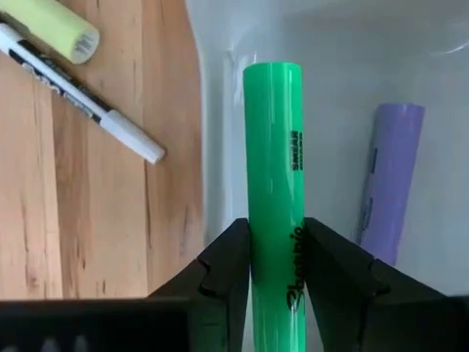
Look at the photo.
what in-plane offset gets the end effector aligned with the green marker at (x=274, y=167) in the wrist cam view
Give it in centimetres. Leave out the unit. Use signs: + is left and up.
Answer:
[0.3, 2.5]
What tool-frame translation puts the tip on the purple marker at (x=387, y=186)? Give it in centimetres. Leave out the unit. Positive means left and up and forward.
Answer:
[-5.0, 0.4, 3.1]
